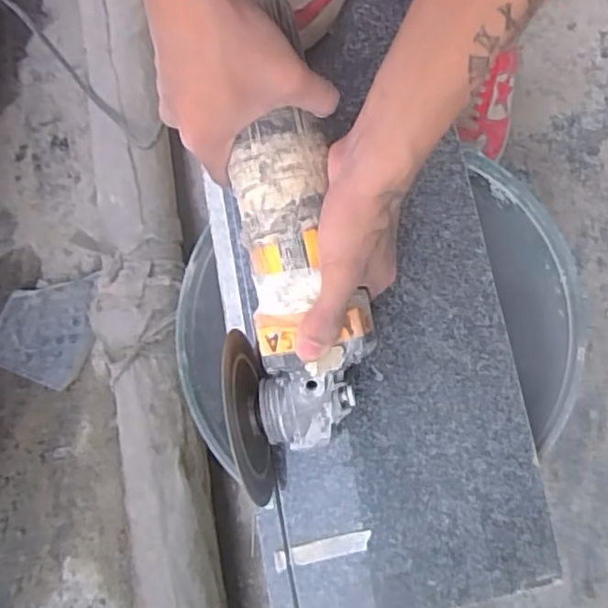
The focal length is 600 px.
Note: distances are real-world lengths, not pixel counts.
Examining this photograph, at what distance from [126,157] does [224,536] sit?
458 millimetres

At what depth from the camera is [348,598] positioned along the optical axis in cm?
40.1

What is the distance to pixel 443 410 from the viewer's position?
1.351 feet

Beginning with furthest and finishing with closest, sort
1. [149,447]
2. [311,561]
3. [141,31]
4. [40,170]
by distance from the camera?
[40,170], [141,31], [149,447], [311,561]

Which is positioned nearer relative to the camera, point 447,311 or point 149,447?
point 447,311

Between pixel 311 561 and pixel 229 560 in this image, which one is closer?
pixel 311 561

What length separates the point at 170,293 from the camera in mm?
712

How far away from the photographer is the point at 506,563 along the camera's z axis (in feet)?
1.28

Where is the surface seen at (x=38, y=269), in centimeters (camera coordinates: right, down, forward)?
(-33.5, -4.7, 83.7)

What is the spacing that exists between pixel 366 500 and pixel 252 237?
192 mm

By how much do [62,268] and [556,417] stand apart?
25.27 inches

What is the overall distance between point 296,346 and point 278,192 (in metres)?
0.09

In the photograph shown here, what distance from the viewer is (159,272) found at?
0.71 m

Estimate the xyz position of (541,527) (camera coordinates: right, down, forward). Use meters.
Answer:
(0.161, 0.150, 0.391)

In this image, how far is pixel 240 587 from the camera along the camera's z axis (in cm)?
72.8

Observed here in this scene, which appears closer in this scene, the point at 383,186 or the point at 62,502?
the point at 383,186

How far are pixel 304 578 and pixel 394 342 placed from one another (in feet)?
0.54

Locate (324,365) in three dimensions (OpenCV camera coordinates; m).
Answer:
(0.014, 0.035, 0.350)

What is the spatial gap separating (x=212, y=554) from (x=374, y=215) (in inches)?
20.00

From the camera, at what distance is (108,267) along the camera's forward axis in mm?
712

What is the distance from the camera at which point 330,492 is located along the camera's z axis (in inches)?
16.30

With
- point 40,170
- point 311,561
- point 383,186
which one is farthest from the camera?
point 40,170

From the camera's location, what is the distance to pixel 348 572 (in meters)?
0.40
